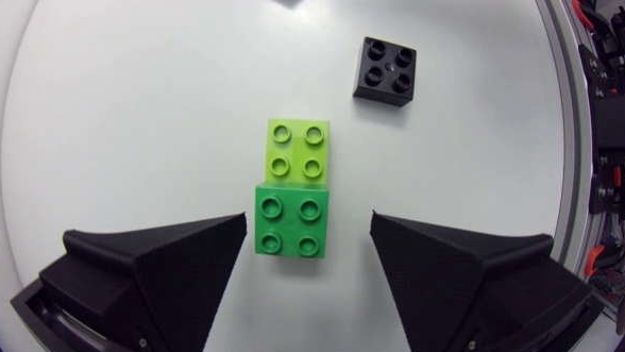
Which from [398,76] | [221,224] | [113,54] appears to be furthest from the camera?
[113,54]

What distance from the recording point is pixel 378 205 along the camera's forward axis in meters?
0.140

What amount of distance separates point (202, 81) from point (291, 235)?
11.1 cm

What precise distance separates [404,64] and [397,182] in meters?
0.068

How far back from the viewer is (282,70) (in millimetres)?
134

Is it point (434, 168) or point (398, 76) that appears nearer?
point (398, 76)

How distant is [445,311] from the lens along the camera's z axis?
55mm

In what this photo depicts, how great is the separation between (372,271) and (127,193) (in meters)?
0.182

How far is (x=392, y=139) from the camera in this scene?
0.448ft

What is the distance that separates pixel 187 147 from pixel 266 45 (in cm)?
8.2

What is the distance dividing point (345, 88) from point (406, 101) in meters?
0.037

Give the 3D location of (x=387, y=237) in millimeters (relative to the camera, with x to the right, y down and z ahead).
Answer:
(32, 27, 98)

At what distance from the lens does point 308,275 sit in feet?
0.470

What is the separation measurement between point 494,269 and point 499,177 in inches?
5.31

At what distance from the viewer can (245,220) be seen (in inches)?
4.54

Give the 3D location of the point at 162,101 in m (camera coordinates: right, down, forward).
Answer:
(-0.103, -0.049, 0.136)

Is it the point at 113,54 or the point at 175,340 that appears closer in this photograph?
the point at 175,340

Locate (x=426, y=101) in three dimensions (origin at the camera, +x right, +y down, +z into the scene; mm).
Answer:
(72, -45, 135)

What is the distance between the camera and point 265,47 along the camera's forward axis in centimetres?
13.3

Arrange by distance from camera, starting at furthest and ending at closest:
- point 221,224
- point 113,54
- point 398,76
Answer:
point 113,54
point 398,76
point 221,224

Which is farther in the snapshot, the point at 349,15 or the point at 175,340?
the point at 349,15

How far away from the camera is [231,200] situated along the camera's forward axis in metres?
0.140

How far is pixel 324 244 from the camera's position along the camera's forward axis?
3.99 inches
